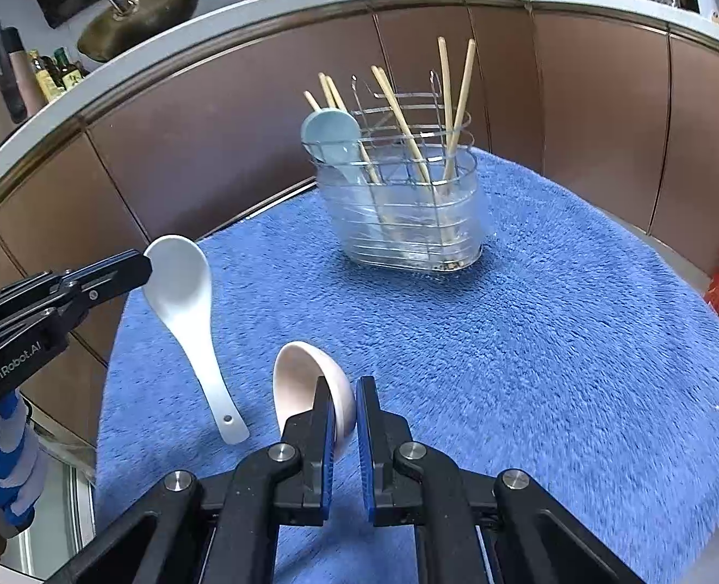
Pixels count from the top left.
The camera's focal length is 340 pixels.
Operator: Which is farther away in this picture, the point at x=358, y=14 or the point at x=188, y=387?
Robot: the point at x=358, y=14
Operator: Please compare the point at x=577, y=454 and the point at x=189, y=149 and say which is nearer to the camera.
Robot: the point at x=577, y=454
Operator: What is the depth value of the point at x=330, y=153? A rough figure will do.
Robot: 10 inches
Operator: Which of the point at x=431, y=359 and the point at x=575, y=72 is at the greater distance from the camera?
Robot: the point at x=575, y=72
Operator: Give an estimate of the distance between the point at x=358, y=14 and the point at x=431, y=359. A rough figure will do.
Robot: 25 inches
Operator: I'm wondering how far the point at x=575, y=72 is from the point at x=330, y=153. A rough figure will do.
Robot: 37 inches
